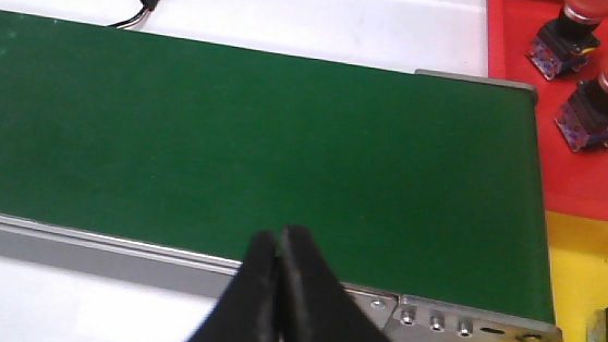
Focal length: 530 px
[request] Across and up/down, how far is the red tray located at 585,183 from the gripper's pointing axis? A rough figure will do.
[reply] Right 22 cm, down 10 cm.
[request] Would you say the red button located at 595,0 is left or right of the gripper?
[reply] Right.
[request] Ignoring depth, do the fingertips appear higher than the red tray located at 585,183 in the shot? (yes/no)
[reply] No.
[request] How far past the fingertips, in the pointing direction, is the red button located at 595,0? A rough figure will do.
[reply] Roughly 29 cm.
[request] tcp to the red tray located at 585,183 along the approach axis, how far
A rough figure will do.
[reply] Roughly 24 cm.
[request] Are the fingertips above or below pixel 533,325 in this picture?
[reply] Above.
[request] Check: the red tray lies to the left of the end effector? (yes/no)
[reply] No.
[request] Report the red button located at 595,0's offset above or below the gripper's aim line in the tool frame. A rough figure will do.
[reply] Up 2 cm.
